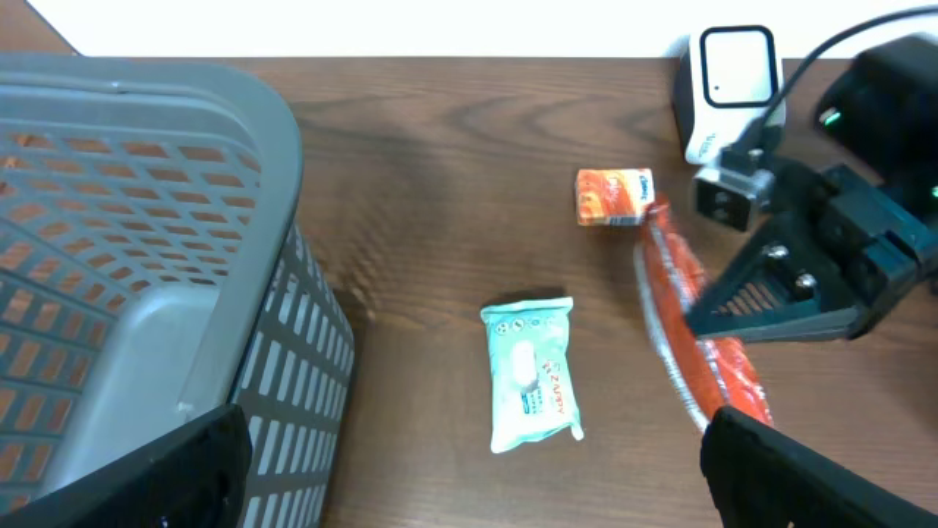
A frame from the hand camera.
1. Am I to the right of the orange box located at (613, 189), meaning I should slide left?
no
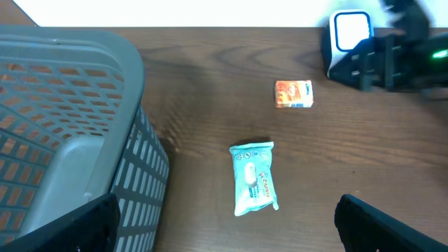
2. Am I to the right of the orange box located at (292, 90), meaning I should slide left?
no
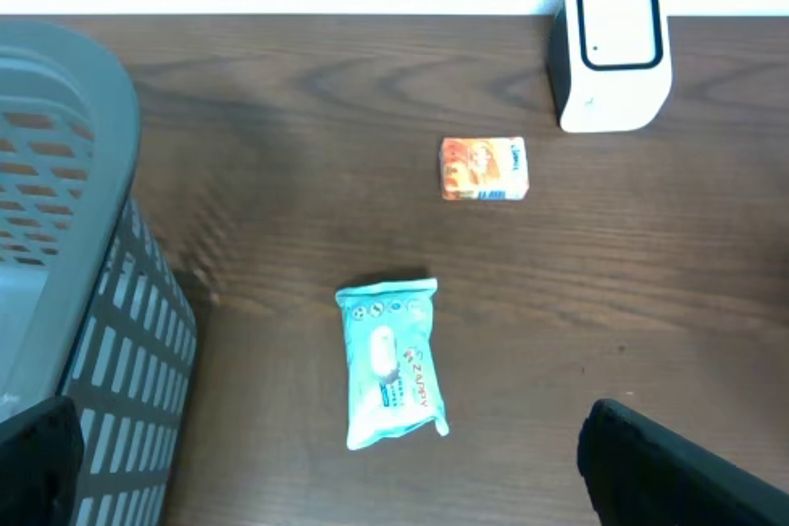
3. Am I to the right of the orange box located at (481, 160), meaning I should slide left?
no
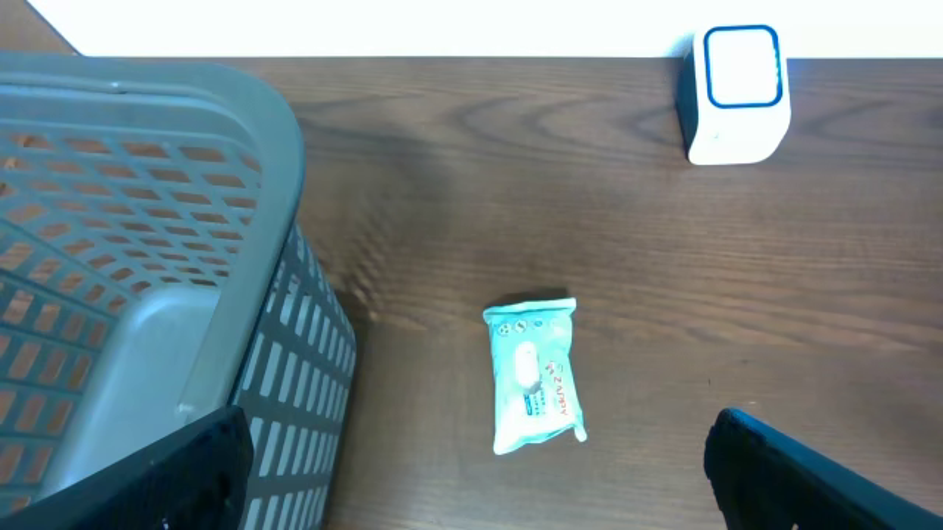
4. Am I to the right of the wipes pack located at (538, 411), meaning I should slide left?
no
